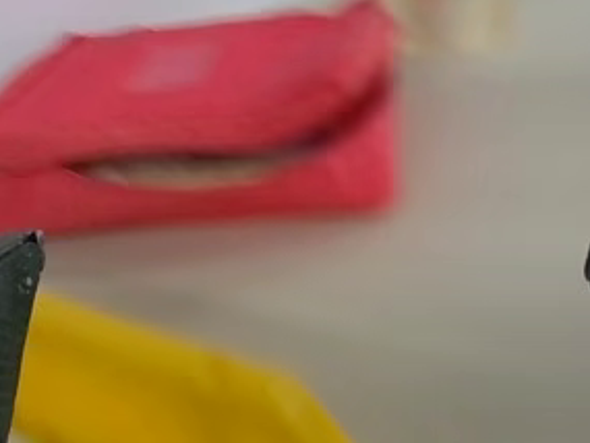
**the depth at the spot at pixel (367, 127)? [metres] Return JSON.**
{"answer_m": 0.431}

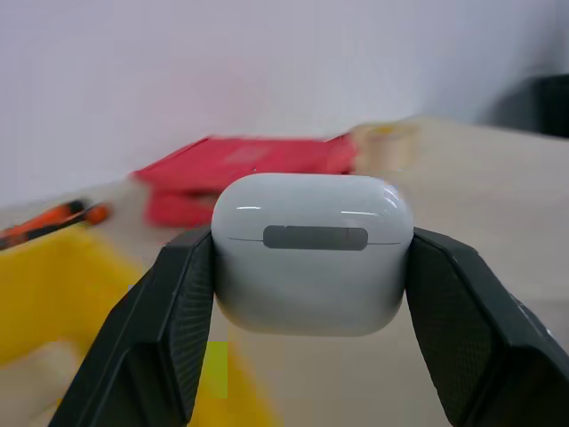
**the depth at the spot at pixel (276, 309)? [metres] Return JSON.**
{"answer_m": 0.089}

